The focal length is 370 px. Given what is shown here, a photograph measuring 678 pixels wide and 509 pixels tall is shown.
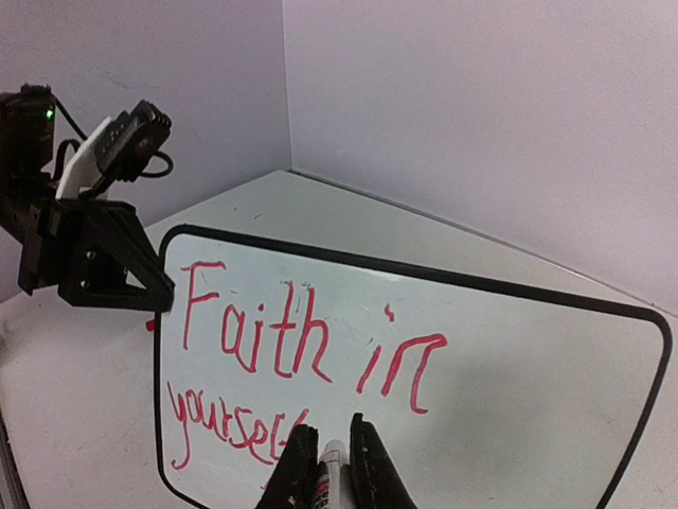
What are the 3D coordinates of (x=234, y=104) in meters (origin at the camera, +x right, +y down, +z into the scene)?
(-0.204, -0.327, 0.711)

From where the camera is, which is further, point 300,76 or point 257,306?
point 300,76

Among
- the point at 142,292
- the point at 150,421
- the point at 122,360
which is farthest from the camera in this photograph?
the point at 122,360

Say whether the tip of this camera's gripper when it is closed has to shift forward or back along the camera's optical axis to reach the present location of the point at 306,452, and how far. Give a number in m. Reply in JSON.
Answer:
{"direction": "back", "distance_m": 0.018}

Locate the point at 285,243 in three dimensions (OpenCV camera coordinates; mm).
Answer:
(-23, -8, 182)

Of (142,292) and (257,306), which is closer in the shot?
(257,306)

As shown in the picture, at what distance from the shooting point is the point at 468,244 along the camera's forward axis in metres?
0.55

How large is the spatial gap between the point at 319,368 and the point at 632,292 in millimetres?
556

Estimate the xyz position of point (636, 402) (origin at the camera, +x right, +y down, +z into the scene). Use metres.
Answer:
(0.151, 0.071, 0.128)

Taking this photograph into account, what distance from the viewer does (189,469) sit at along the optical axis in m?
0.21

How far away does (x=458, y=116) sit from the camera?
552mm

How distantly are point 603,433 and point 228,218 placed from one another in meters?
0.62

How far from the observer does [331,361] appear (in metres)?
0.18

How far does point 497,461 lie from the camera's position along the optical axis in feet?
0.49

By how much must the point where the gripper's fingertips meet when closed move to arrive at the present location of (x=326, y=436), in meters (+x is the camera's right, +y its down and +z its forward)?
(-0.004, 0.043, 0.085)

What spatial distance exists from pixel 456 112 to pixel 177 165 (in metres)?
0.53

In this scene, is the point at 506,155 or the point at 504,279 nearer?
the point at 504,279

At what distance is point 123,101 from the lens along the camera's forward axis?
1.744 ft

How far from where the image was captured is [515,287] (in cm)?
14.8

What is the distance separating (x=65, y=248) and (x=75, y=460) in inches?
8.99

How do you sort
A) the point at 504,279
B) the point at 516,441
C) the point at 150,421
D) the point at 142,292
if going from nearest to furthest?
the point at 516,441, the point at 142,292, the point at 150,421, the point at 504,279

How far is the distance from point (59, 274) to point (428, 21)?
1.983 feet

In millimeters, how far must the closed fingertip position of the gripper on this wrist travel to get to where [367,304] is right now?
83

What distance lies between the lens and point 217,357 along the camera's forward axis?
19.9 cm

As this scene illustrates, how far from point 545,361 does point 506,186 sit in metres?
0.47

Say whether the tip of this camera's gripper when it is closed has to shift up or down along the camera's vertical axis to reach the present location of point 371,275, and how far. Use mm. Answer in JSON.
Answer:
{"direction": "up", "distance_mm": 43}

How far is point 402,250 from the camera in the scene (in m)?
0.55
